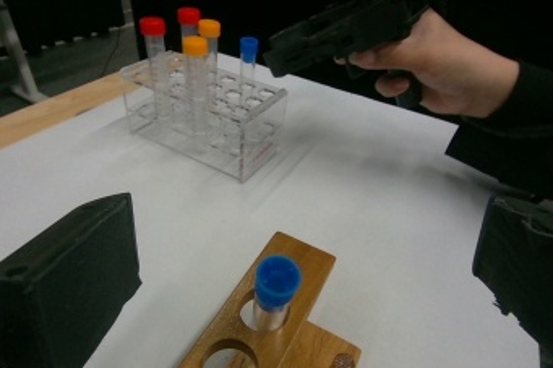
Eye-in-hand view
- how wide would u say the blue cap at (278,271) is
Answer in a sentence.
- I'd say 0.6 inches.
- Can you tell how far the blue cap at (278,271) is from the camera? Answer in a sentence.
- The depth is 5.1 inches.
